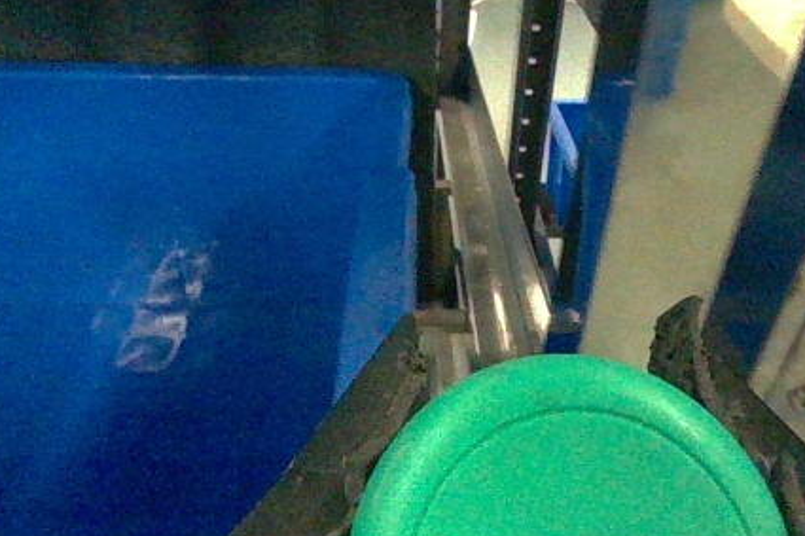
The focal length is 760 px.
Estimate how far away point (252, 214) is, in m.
0.474
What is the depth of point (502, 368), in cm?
7.4
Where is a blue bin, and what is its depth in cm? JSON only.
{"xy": [127, 277], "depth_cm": 49.5}
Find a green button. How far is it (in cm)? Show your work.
Position in the image: (561, 480)
Edge pixels: (372, 480), (762, 480)
Span in the image = 762 - 372 = 390 px
Real span ≈ 3.5 cm
Distance = focal length * real span / span in the image = 760 * 3.5 / 390 = 6.8 cm
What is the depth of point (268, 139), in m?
0.449
